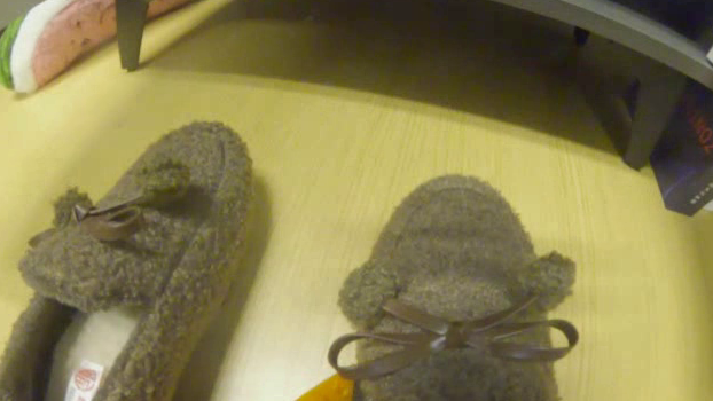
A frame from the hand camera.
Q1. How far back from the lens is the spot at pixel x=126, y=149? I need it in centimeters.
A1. Roughly 20 centimeters.

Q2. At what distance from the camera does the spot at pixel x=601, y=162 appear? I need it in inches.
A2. Its depth is about 9 inches.

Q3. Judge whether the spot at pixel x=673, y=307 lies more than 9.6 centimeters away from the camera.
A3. yes

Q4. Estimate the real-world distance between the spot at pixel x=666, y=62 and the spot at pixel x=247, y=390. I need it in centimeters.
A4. About 28 centimeters, straight-line.

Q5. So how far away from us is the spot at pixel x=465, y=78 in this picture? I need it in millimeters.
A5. It's roughly 268 millimeters from the lens.

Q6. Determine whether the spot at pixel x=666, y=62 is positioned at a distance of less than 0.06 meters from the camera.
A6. no

